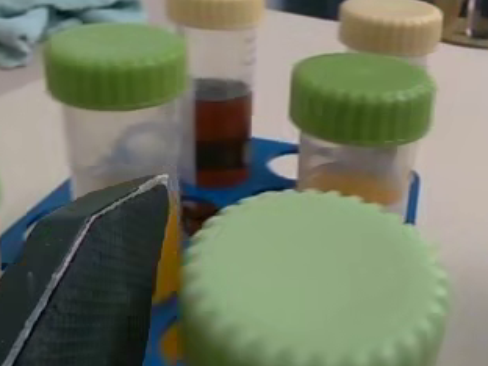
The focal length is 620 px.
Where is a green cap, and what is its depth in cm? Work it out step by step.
Position in the image: (315, 297)
Endpoints: (182, 304), (444, 328)
Apparent size = √((444 - 182)² + (328 - 304)²) = 263 px
Actual size ≈ 3.1 cm
Depth = focal length × actual size / apparent size = 620 × 3.1 / 263 = 7.3 cm
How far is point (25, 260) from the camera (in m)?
0.070
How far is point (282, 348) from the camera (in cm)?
6.5
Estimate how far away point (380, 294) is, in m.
0.074
